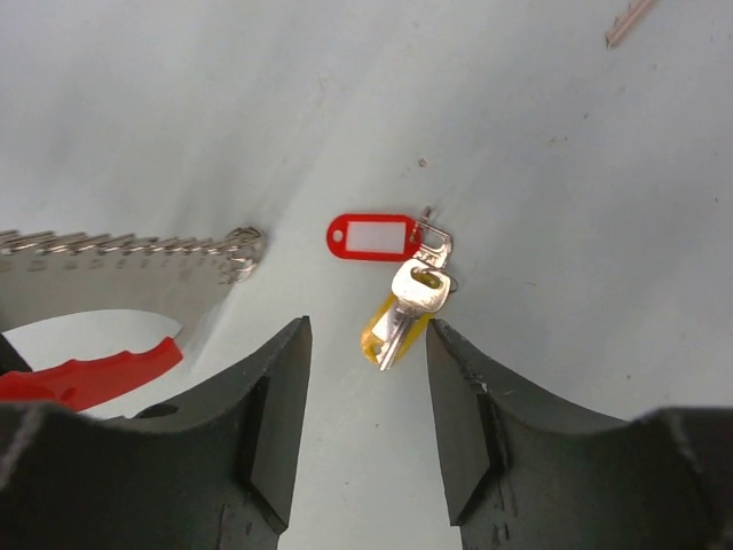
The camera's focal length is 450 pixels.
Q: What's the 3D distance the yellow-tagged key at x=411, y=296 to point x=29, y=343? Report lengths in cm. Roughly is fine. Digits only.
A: 27
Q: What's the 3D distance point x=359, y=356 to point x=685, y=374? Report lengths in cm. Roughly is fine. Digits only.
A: 13
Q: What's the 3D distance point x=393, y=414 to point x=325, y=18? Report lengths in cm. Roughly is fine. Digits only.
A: 20
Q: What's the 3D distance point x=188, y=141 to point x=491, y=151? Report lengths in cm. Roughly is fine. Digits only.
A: 17
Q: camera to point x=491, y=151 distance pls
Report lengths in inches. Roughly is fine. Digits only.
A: 8
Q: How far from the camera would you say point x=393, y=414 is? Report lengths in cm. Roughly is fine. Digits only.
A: 21
